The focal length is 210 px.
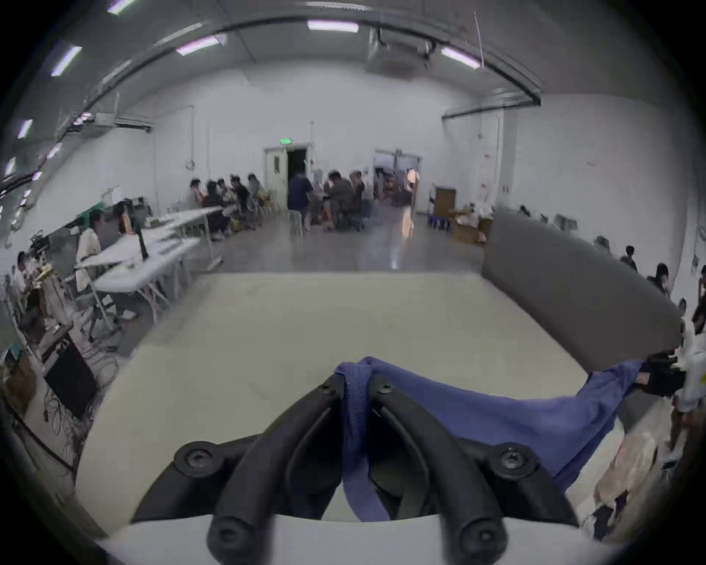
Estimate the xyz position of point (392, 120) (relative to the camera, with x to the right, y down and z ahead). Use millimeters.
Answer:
(1288, -5279, 5414)

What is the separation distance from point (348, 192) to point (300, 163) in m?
3.15

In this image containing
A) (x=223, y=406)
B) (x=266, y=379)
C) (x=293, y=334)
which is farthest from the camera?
(x=293, y=334)

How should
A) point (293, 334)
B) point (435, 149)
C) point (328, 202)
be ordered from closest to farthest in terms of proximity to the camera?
point (293, 334) → point (328, 202) → point (435, 149)

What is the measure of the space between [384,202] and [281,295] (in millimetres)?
6622

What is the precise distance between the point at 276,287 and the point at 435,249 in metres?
3.33

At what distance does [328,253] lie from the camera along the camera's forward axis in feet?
10.10

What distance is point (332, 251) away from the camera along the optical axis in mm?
3187

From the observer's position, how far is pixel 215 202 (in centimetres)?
316.7

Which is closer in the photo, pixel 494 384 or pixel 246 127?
pixel 494 384

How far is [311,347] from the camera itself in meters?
0.72

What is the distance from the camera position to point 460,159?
6.26 metres

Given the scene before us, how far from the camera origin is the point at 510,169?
17.628ft

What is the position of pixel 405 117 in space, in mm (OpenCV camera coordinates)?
(1724, -5495, 5382)

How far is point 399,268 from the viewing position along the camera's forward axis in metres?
2.81

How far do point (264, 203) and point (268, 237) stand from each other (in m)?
1.76

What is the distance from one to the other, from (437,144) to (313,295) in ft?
25.15

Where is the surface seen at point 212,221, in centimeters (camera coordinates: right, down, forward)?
(-253.7, -110.3, 313.5)

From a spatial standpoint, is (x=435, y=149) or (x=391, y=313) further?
(x=435, y=149)

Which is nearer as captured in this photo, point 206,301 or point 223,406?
point 223,406

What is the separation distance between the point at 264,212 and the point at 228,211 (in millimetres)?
1326

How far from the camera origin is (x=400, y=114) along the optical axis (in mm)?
5312

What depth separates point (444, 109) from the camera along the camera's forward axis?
526.8 cm
